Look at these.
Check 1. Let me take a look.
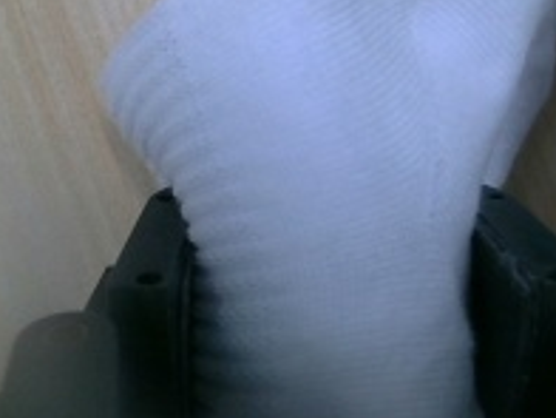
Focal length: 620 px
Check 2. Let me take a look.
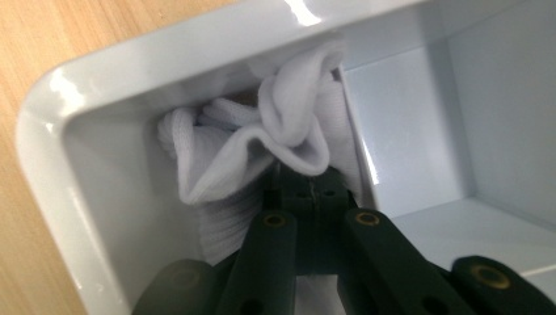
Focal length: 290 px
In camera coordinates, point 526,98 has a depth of 91 mm.
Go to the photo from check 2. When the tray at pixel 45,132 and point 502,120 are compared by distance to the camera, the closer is the tray at pixel 45,132.
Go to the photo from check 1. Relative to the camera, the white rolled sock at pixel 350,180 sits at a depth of 80 mm.
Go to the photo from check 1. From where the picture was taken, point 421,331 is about 82 mm away.
